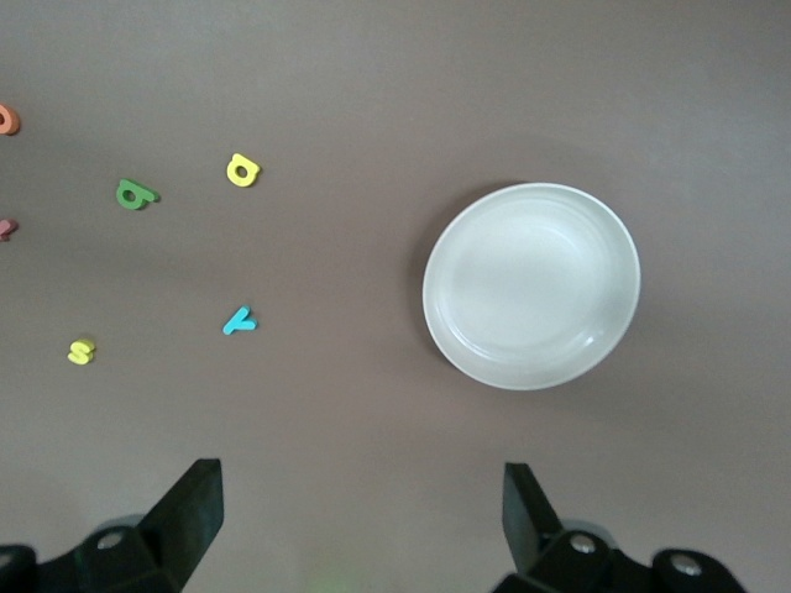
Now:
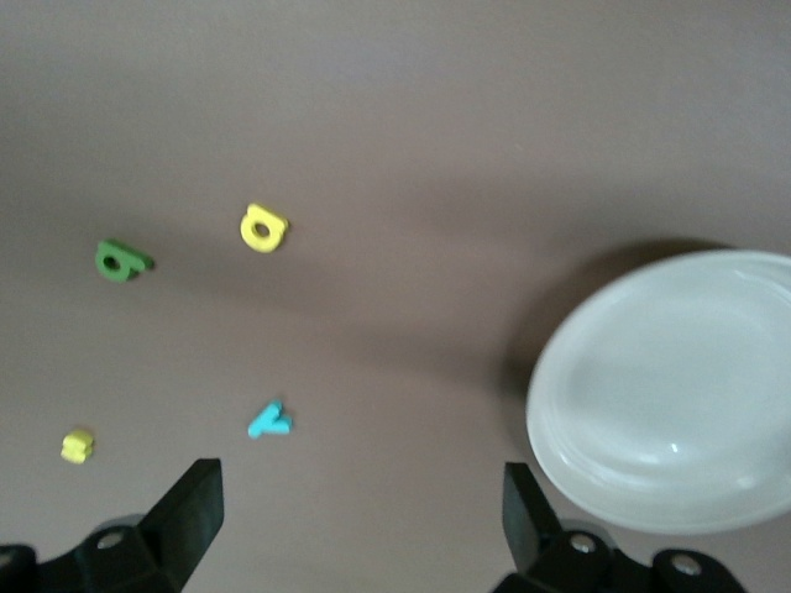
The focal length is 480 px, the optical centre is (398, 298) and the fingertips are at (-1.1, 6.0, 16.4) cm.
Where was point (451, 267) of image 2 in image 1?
[370, 199]
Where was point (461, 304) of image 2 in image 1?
[376, 226]
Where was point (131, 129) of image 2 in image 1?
[151, 99]
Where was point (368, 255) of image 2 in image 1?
[315, 190]
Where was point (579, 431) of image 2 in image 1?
[460, 318]
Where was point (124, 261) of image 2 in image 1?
[138, 194]
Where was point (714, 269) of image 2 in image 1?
[533, 196]
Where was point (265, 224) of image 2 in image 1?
[245, 167]
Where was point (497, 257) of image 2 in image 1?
[399, 192]
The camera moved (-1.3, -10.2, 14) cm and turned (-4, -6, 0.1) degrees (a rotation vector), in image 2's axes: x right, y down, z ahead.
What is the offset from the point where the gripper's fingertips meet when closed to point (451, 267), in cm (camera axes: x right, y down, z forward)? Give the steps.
Match in image 1: (370, 199)
Lens distortion: small
Without the rotation = (370, 199) rotated by (4, 6, -0.1) degrees = (420, 164)
Parallax in y = 164 - 267 = -103 px
Pixels from centre = 164 - 298 = -134 px
Depth = (focal length * move down - pixels from centre * move ahead) / parallax = (480 * (-10.2) - (-134) * 14) / (-103) = (-4896 - (-1876)) / (-103) = -3020 / (-103) = 29.3 cm
Right of the camera = (x - centre x) * depth / focal length = (451 - 398) * 29.3 / 480 = 3.2 cm
Down from the camera = (y - centre y) * depth / focal length = (267 - 298) * 29.3 / 480 = -1.9 cm
From the fingertips = (right, down, depth) - fingertips = (3.2, -1.9, 29.3) - (-1.1, 6.0, 16.4) = (4.3, -7.9, 12.9) cm
Is that point where the fingertips would close? no
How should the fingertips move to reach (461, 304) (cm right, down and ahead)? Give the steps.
Match in image 1: (376, 226)
Lens distortion: small
Without the rotation = (376, 226) rotated by (4, 6, -0.1) degrees = (426, 191)
Parallax in y = 191 - 304 = -113 px
Pixels from centre = 191 - 298 = -107 px
Depth = (focal length * move down - pixels from centre * move ahead) / parallax = (480 * (-10.2) - (-107) * 14) / (-113) = (-4896 - (-1498)) / (-113) = -3398 / (-113) = 30.1 cm
Right of the camera = (x - centre x) * depth / focal length = (461 - 398) * 30.1 / 480 = 4.0 cm
Down from the camera = (y - centre y) * depth / focal length = (304 - 298) * 30.1 / 480 = 0.4 cm
From the fingertips = (right, down, depth) - fingertips = (4.0, 0.4, 30.1) - (-1.1, 6.0, 16.4) = (5.1, -5.6, 13.7) cm
Is that point where the fingertips would close? no
